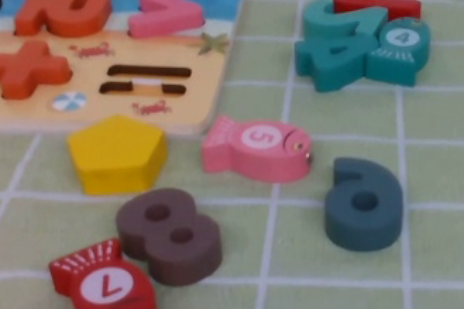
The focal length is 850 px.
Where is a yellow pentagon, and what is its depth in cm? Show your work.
Position in the image: (117, 153)
Endpoints: (71, 158), (167, 152)
Size in the image = √((167 - 71)² + (158 - 152)²) = 96 px
Real size ≈ 4.2 cm
Depth = focal length · real size / size in the image = 850 · 4.2 / 96 = 37.2 cm
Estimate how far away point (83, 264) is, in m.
0.326
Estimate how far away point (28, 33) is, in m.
0.458
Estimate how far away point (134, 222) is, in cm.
34.6
